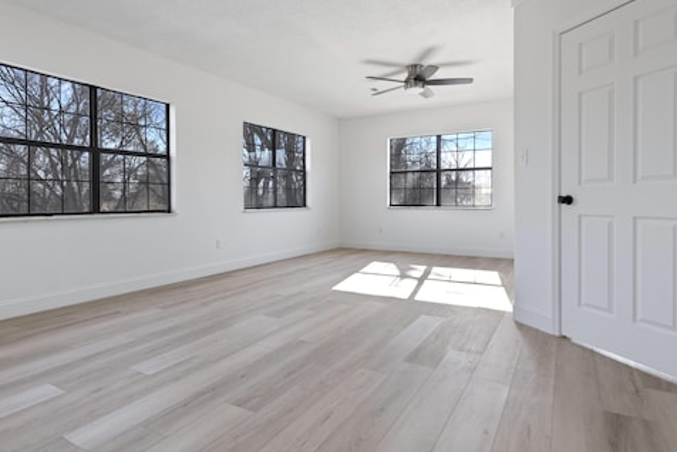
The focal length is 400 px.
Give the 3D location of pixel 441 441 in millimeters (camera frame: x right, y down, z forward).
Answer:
(411, 870, 1713)

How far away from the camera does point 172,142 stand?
4687 millimetres

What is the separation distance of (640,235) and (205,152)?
14.7 feet

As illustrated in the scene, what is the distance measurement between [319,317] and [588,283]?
6.42 feet

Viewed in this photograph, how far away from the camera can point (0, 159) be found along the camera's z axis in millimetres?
3211

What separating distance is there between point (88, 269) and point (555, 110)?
14.1 feet

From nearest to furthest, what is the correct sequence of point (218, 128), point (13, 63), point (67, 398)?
point (67, 398) < point (13, 63) < point (218, 128)

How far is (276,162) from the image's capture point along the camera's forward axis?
22.0 ft

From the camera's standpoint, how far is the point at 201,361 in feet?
8.03

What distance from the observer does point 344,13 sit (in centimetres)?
356

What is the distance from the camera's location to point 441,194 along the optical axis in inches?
296

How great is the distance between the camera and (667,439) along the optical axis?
1.80 m

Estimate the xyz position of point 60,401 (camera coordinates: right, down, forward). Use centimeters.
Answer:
(-138, 87, 193)

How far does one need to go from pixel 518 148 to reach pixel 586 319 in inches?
53.4

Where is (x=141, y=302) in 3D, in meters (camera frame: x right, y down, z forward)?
(-1.93, 0.74, 3.83)

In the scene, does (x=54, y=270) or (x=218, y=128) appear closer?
(x=54, y=270)

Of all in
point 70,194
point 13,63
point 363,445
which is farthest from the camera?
point 70,194

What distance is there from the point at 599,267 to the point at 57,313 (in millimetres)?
4253

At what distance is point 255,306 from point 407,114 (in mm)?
5229

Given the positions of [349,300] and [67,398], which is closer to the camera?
[67,398]

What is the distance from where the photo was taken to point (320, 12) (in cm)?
351

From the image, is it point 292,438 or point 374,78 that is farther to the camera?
point 374,78

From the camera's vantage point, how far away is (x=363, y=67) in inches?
198
